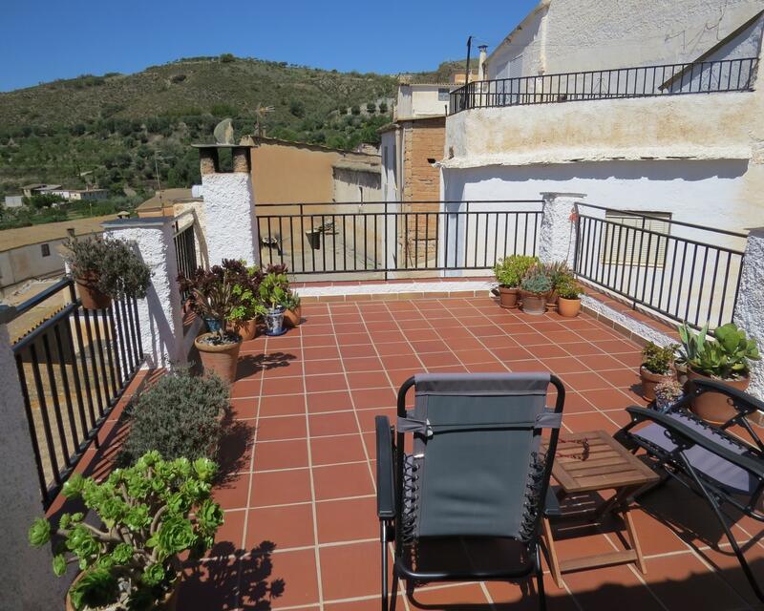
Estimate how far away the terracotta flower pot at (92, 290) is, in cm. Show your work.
Edges: (85, 273), (103, 309)
Actual span ≈ 24.5 cm
Apparent span = √((103 - 85)² + (309 - 273)²) = 40 px
Focal length ≈ 520 px
Distance = focal length · actual span / apparent span = 520 · 24.5 / 40 = 318.5 cm
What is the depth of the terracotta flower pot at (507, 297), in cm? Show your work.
Edges: (509, 287), (509, 308)
Actual span ≈ 23.2 cm
Apparent span = 308 - 287 = 21 px
Distance = focal length · actual span / apparent span = 520 · 23.2 / 21 = 574.5 cm
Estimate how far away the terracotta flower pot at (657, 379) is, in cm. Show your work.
Edges: (646, 368), (646, 400)
Actual span ≈ 22.4 cm
Apparent span = 400 - 368 = 32 px
Distance = focal length · actual span / apparent span = 520 · 22.4 / 32 = 364.0 cm
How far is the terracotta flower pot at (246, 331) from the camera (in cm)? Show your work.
Edges: (247, 320), (247, 341)
Actual span ≈ 19.2 cm
Apparent span = 341 - 320 = 21 px
Distance = focal length · actual span / apparent span = 520 · 19.2 / 21 = 475.4 cm
